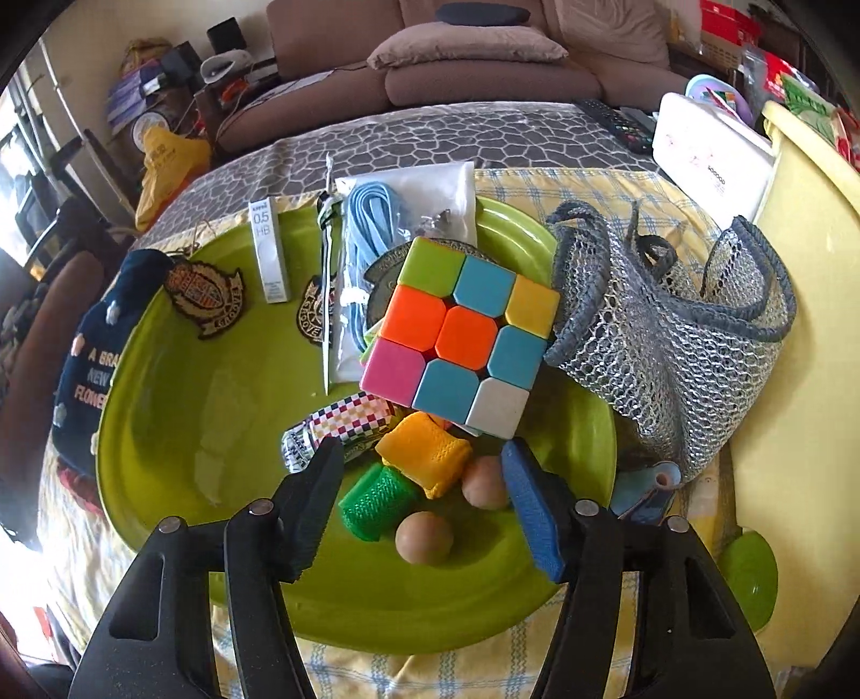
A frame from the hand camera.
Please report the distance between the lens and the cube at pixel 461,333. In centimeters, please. 10.7
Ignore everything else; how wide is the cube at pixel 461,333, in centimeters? 5.4
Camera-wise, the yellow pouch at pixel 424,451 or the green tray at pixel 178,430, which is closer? yellow pouch
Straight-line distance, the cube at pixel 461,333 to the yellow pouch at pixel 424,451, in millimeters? 51
